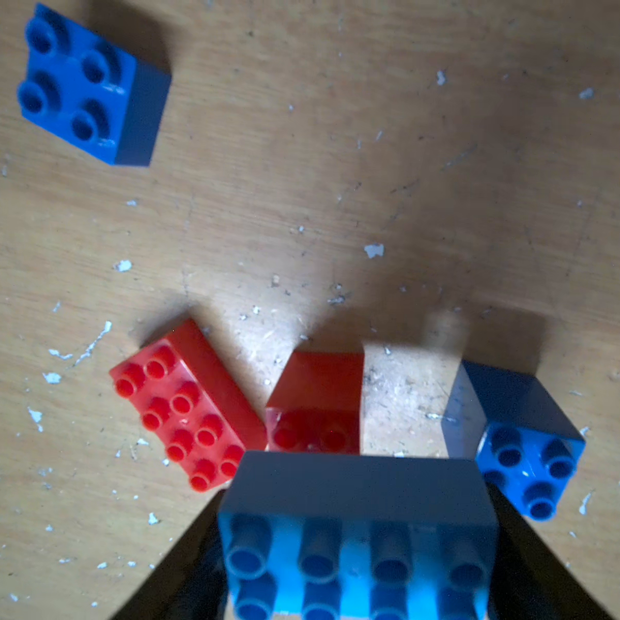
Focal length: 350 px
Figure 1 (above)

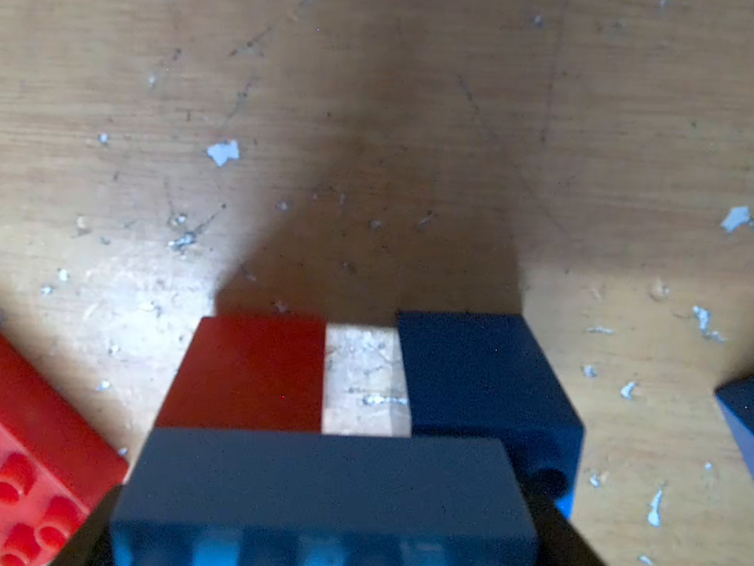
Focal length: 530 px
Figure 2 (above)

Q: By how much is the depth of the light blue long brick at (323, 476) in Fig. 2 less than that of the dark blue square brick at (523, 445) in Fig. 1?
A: 0.032 m
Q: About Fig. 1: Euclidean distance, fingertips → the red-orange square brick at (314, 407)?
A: around 0.029 m
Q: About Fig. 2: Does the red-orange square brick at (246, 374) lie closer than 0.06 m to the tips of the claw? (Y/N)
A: Y
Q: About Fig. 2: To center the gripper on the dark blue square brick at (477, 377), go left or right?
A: right
